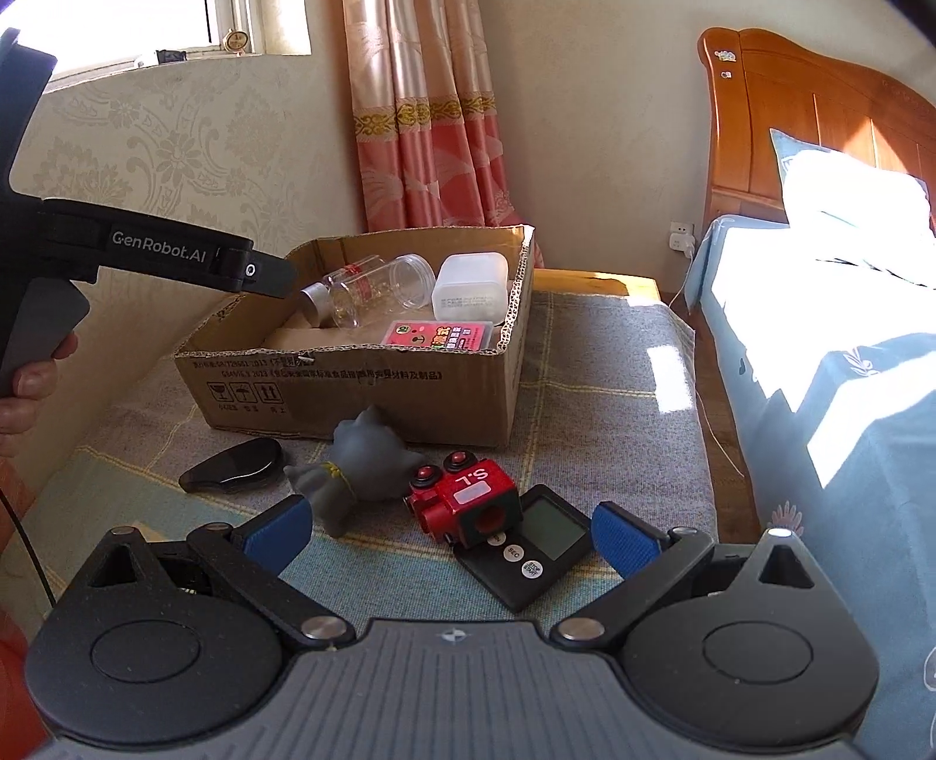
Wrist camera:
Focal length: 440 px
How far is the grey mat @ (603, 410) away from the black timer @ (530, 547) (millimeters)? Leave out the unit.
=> 134
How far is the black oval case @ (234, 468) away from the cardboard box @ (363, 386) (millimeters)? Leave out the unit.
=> 117
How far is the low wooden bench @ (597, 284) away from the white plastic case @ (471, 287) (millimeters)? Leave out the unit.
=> 189
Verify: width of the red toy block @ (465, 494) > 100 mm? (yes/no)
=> No.
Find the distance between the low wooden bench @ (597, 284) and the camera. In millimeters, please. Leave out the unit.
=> 466
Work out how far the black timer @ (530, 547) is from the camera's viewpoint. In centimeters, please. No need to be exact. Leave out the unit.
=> 22
